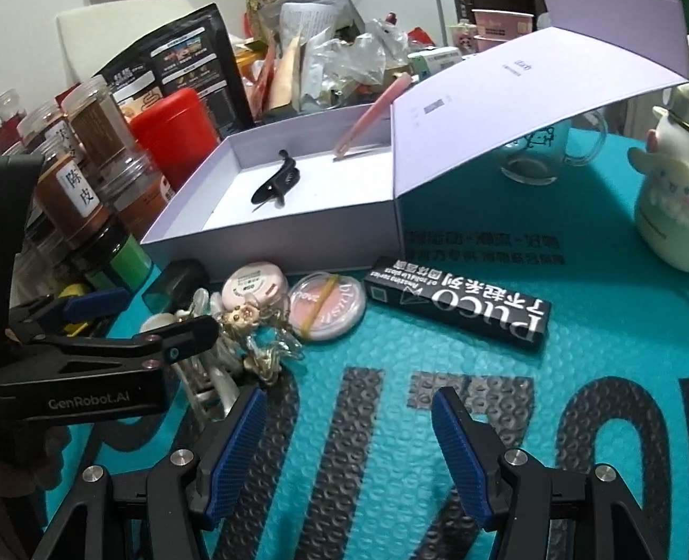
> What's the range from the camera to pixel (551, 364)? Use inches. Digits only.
6.1
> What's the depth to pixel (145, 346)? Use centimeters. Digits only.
11.5
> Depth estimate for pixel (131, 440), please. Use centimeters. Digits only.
17.8
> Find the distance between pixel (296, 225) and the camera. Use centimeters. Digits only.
21.8
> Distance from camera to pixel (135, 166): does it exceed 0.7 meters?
nope
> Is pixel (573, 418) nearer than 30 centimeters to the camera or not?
yep
